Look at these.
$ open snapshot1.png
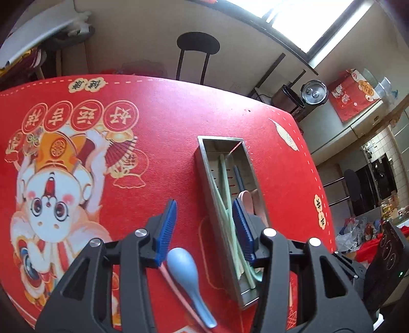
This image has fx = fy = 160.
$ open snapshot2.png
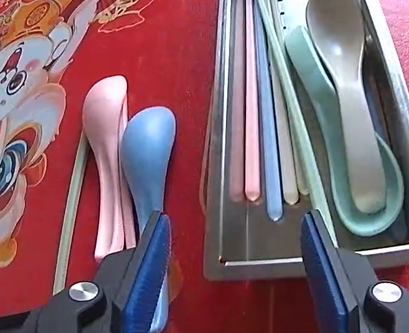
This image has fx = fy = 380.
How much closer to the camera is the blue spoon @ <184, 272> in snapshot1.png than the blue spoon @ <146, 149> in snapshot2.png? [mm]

52mm

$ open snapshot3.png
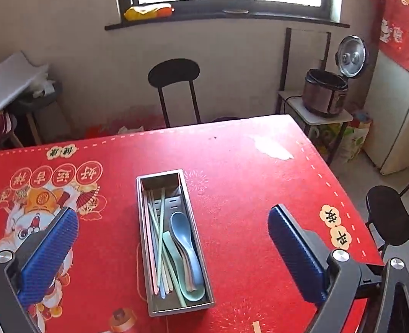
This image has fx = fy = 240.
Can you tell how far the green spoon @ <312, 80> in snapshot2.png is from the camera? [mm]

203mm

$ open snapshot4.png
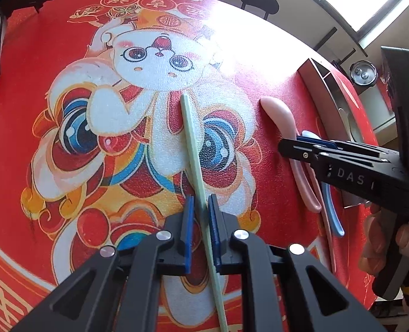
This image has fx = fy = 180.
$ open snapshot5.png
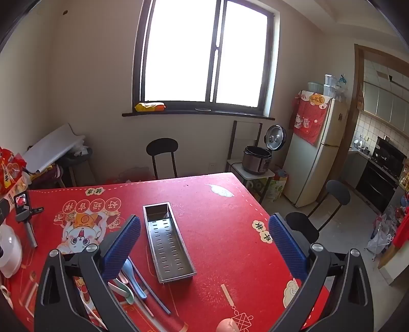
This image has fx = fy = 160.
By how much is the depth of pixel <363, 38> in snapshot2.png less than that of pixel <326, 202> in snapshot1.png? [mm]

214mm

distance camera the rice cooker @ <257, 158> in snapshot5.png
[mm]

1371mm

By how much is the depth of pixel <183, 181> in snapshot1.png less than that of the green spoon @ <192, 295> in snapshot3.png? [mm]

80mm

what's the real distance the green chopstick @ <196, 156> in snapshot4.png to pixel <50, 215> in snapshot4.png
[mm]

123mm

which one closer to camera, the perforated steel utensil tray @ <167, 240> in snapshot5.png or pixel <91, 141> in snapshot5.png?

the perforated steel utensil tray @ <167, 240> in snapshot5.png

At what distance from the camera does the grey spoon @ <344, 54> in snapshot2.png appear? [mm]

204mm

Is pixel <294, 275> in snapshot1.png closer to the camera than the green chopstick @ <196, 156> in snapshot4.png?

no

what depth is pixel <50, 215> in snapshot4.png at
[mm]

88mm

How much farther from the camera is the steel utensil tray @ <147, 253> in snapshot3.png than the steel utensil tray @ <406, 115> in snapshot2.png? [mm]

211mm

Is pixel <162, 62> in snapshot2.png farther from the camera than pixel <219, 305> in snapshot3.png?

no

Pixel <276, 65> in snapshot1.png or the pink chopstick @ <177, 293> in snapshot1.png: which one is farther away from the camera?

pixel <276, 65> in snapshot1.png

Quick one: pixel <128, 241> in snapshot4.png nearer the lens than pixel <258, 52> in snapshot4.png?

yes

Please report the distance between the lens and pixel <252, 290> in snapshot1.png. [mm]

204mm

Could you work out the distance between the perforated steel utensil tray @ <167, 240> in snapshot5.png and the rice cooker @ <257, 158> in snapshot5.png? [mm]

1145mm

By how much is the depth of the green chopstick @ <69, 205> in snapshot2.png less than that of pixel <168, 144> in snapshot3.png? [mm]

368mm

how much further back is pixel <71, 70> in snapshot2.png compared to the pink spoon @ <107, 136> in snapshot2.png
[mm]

69mm

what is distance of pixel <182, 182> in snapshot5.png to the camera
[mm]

737mm

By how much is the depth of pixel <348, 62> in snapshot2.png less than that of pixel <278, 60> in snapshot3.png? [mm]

1138mm

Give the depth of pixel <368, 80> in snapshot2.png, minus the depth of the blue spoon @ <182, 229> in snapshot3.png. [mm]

-226mm

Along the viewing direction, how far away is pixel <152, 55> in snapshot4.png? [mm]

166mm

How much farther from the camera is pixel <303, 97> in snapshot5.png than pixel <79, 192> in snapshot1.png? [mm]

1227mm

